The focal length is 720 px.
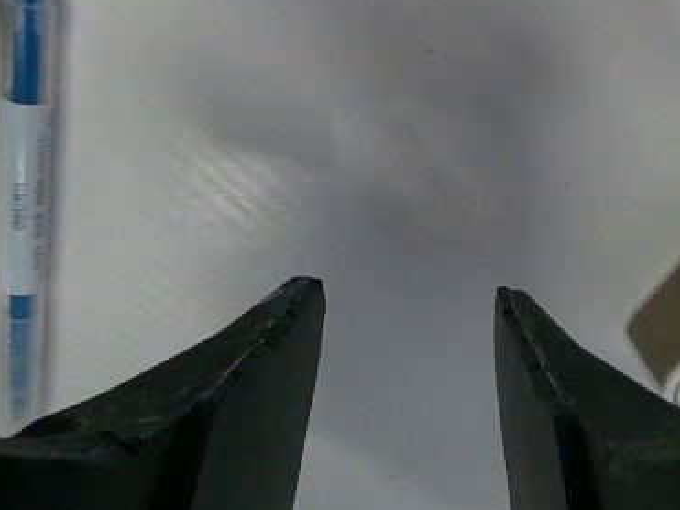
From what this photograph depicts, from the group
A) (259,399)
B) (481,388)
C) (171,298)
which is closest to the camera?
(259,399)

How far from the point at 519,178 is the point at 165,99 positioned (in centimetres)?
8.5

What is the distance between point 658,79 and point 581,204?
0.037m

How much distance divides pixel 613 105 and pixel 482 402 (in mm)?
98

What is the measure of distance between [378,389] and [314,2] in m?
0.112

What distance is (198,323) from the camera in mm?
195

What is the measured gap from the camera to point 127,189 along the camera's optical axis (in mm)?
172

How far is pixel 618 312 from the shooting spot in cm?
20.1

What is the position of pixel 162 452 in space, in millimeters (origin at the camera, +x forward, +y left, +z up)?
(71, 16, -18)

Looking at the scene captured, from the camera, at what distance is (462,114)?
166mm

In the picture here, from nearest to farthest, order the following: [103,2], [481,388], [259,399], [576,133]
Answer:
[259,399]
[103,2]
[576,133]
[481,388]

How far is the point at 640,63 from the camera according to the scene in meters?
0.160

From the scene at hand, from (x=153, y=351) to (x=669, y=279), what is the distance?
143 millimetres

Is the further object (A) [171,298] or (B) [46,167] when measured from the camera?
(A) [171,298]

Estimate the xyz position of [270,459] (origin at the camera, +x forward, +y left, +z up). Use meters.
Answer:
(0.114, 0.010, -0.031)

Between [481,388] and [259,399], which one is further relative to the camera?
[481,388]

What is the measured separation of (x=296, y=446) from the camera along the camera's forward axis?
13.4 centimetres

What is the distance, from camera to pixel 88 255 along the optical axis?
0.595 feet

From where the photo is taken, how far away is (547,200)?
0.590 ft

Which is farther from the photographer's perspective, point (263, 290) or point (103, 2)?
point (263, 290)

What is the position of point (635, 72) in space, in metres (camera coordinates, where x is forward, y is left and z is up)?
(0.162, -0.070, 0.043)

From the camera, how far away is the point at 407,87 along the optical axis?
16.1 cm
